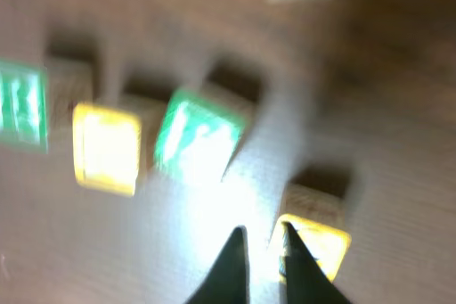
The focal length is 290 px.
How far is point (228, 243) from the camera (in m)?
0.080
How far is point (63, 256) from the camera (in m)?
0.188
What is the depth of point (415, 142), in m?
0.129
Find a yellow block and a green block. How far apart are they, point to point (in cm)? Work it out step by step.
Yellow block: at (105, 127), depth ≈ 11.9 cm
Green block: at (200, 133), depth ≈ 11.2 cm
Offset in the image plane ≈ 4.1 cm
Depth offset = 11.9 - 11.2 = 0.7 cm
Total distance = sqrt(offset in the image plane^2 + depth offset^2) = sqrt(4.1^2 + 0.7^2) = 4.2 cm
